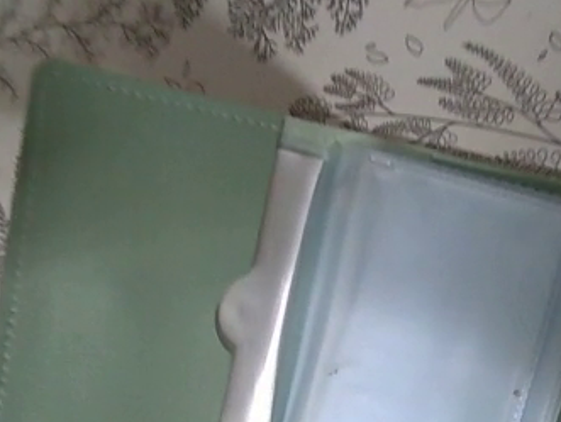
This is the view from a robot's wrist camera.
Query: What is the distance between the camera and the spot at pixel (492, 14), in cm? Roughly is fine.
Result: ~15 cm
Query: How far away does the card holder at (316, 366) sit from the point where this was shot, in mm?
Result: ~178 mm
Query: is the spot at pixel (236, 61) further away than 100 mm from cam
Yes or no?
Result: yes
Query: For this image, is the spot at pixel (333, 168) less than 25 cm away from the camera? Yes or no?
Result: yes
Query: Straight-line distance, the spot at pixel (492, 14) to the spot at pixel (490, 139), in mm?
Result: ~29 mm
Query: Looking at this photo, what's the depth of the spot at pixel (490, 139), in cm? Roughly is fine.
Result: ~15 cm
